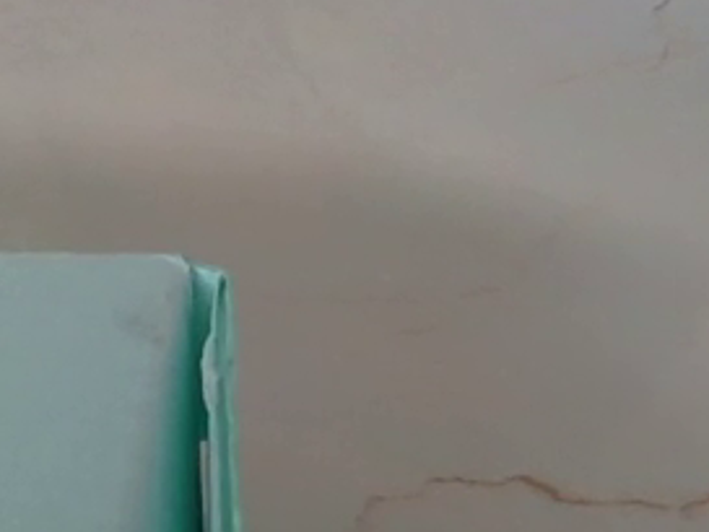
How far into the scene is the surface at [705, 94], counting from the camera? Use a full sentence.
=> The surface at [705, 94] is at a depth of 209 mm.
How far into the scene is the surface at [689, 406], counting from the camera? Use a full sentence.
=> The surface at [689, 406] is at a depth of 176 mm.
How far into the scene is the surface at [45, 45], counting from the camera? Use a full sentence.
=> The surface at [45, 45] is at a depth of 209 mm.
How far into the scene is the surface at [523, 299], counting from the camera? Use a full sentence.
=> The surface at [523, 299] is at a depth of 185 mm.
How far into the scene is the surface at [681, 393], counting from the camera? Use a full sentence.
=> The surface at [681, 393] is at a depth of 177 mm.
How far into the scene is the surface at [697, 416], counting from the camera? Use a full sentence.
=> The surface at [697, 416] is at a depth of 175 mm.
